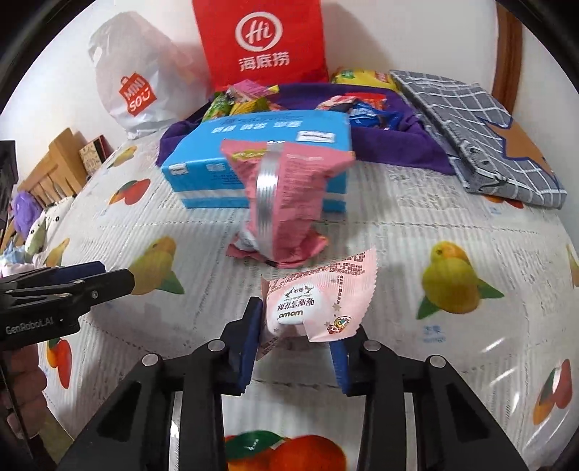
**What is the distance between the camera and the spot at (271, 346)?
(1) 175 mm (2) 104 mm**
2

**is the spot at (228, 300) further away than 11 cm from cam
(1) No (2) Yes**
2

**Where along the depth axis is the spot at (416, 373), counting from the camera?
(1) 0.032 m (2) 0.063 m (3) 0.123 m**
2

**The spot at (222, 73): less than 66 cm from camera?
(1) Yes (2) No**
1

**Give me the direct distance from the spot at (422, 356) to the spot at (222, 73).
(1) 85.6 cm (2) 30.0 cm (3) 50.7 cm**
3

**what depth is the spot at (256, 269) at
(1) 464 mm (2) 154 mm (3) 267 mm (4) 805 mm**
2

